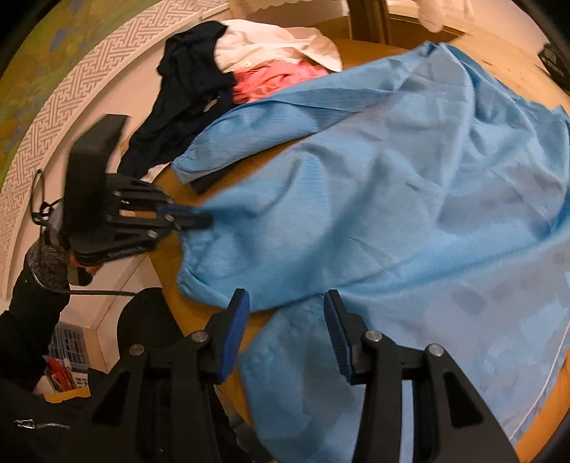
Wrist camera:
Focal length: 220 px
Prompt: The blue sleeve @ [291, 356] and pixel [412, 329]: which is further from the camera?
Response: The blue sleeve @ [291, 356] is more distant.

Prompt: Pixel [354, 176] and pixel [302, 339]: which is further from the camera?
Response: Pixel [354, 176] is more distant.

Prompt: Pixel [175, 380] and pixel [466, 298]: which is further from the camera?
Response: Pixel [466, 298] is more distant.

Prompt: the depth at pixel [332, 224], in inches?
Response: Pixel [332, 224] sits about 6.7 inches away.

